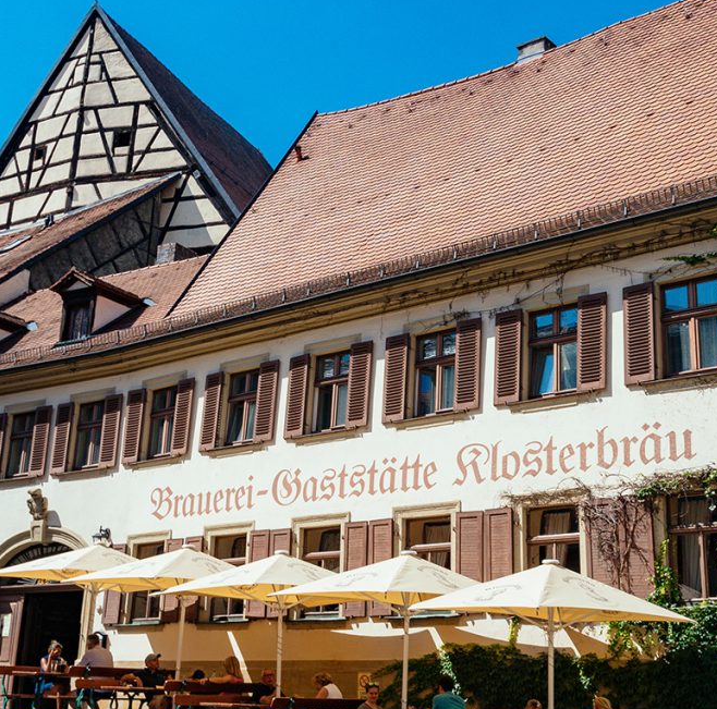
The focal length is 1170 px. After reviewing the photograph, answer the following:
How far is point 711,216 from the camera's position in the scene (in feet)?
44.1

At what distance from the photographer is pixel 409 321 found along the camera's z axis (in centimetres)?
1631

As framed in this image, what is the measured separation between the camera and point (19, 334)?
23.6m

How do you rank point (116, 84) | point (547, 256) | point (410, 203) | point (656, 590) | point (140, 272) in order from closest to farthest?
point (656, 590) → point (547, 256) → point (410, 203) → point (140, 272) → point (116, 84)

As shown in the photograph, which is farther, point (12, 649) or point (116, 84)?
point (116, 84)

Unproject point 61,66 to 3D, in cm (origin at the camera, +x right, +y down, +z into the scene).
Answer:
(-802, -777, 3243)

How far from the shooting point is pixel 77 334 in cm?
2180

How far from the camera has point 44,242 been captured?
27873 mm

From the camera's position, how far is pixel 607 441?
13567 millimetres

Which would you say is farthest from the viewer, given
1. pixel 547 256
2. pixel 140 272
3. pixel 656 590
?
pixel 140 272

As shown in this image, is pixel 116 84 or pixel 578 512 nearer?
pixel 578 512

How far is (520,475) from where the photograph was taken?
14269mm

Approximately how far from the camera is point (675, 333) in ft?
44.6

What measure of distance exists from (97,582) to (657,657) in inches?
305

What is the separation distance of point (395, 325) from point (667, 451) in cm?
479

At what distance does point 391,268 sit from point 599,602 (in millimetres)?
7116

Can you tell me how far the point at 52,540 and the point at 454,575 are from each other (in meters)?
9.51

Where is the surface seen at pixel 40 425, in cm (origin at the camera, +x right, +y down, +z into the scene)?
(-557, 125, 2081)

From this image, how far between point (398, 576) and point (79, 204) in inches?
792

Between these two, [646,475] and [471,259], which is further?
[471,259]

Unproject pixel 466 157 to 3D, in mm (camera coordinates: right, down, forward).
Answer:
(1800, -3264, 19436)

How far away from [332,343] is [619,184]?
468 centimetres

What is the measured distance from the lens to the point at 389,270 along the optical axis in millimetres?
16464
